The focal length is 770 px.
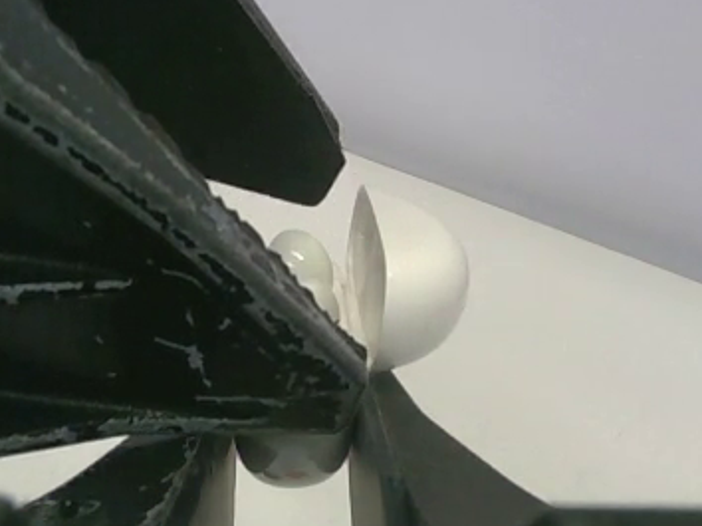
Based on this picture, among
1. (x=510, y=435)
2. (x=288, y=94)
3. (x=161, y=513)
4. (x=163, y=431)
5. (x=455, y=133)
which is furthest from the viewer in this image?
(x=455, y=133)

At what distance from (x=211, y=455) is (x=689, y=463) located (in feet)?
1.382

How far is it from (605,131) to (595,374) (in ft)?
0.766

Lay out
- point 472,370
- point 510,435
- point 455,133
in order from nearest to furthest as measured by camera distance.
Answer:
point 510,435, point 472,370, point 455,133

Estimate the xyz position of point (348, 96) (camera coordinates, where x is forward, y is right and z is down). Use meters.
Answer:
(0.827, -0.004, -0.177)

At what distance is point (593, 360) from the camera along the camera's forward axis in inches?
20.90

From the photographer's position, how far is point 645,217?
2.160 feet

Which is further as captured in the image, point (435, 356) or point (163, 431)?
point (435, 356)

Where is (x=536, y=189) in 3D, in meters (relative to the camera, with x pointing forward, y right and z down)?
(0.717, 0.168, -0.067)

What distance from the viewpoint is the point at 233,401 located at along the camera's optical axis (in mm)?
95

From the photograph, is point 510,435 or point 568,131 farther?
point 568,131

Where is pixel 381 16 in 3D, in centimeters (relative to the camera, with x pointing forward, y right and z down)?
(76.1, 2.9, -24.0)

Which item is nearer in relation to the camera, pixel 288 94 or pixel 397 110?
pixel 288 94

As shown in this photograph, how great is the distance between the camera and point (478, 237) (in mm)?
672

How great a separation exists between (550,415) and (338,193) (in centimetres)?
33.1

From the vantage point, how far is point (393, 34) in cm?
76.0

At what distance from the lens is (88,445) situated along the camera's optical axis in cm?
43.6

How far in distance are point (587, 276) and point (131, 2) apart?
1.812ft

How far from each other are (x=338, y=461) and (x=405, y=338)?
0.024 m

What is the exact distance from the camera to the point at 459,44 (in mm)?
715

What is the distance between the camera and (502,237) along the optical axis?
2.210ft

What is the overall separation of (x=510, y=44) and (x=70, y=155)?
0.660 meters

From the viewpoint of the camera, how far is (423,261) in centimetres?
11.9
